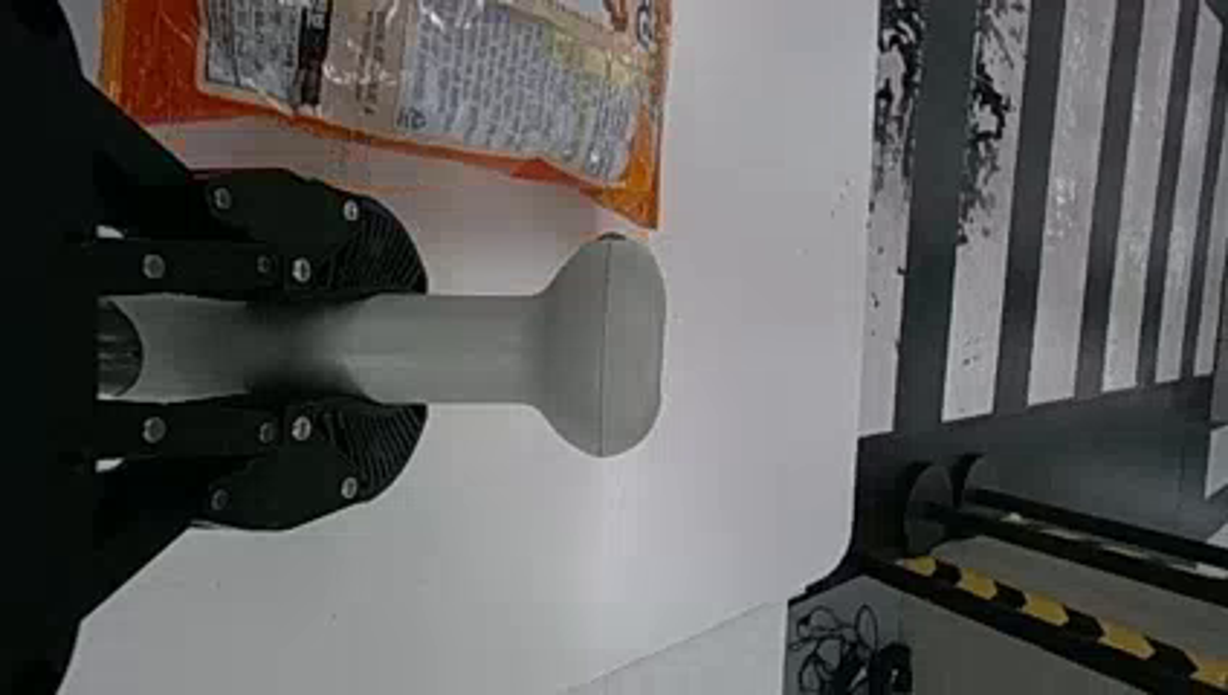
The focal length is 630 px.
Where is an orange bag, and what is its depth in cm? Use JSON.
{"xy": [508, 85], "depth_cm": 25.2}
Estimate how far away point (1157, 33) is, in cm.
317.8
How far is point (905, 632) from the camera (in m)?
2.139
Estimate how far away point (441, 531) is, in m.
0.313
